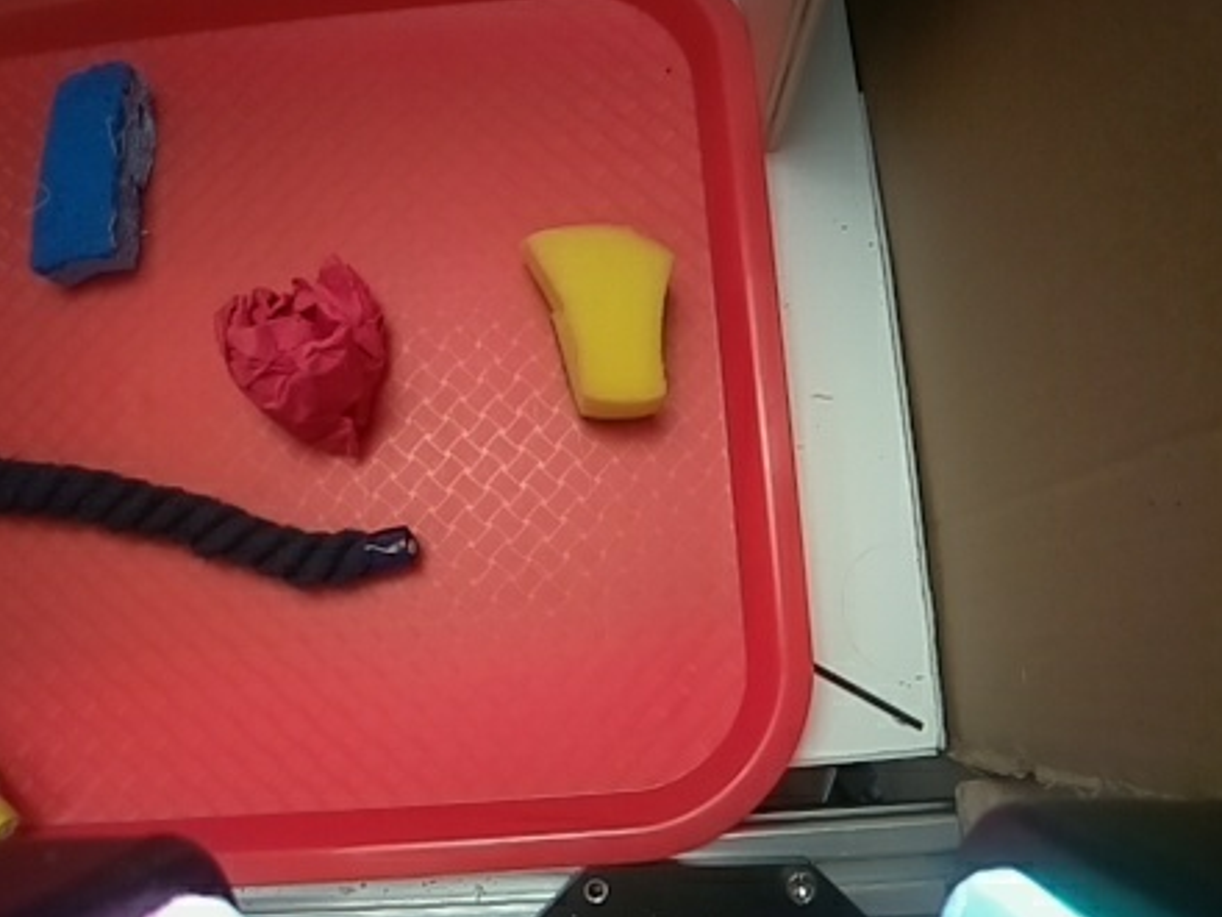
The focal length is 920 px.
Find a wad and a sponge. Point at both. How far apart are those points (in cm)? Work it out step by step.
Wad: at (309, 351), depth ≈ 28.4 cm
Sponge: at (604, 318), depth ≈ 29.3 cm
Offset across the image ≈ 9.3 cm
Depth offset = 29.3 − 28.4 = 0.9 cm
Straight-line distance = √(offset across the image² + depth offset²) = √(9.3² + 0.9²) = 9.3 cm
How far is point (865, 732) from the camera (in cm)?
30.2
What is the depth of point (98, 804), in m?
0.299
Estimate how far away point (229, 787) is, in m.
0.299
